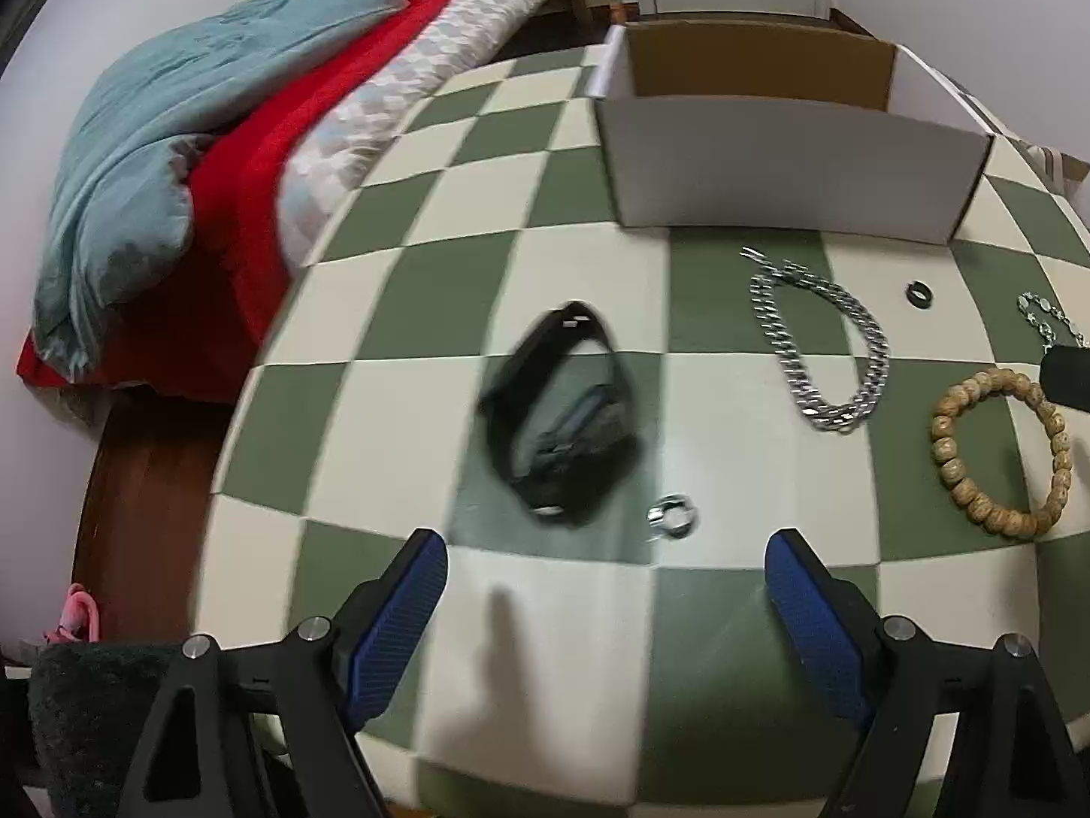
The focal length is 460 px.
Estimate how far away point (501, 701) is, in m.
0.12
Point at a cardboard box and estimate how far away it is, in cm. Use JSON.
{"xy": [757, 124], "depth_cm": 14.9}
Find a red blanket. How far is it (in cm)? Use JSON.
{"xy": [218, 341], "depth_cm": 41.9}
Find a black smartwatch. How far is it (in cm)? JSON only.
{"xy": [577, 460], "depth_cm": 13.5}
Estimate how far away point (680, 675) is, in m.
0.12
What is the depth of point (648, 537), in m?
0.14
